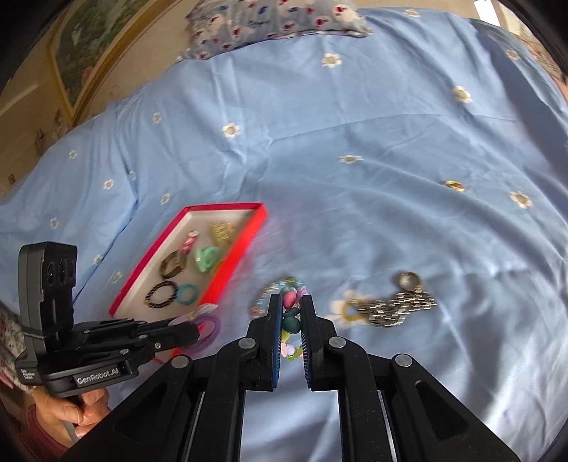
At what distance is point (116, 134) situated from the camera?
2.129ft

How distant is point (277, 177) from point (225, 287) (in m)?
0.256

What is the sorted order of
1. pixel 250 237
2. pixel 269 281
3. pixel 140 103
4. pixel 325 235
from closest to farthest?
pixel 269 281 → pixel 325 235 → pixel 250 237 → pixel 140 103

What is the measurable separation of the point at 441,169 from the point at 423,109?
0.180m

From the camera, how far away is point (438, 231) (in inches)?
8.48

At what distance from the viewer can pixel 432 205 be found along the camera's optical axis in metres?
0.246

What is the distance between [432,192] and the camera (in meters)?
0.256

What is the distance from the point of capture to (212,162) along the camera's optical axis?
565 millimetres

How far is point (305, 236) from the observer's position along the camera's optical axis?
306 millimetres

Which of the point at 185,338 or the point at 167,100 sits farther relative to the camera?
the point at 167,100

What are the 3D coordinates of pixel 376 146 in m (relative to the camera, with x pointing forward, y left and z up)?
(0.390, -0.179, 0.199)

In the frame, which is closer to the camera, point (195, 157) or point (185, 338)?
point (185, 338)

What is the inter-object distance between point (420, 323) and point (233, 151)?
1.831 feet

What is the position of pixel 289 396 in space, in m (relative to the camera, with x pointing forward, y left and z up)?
(0.151, 0.000, -0.128)

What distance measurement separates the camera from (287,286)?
253mm

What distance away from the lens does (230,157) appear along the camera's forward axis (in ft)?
1.797

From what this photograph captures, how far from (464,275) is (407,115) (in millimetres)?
375
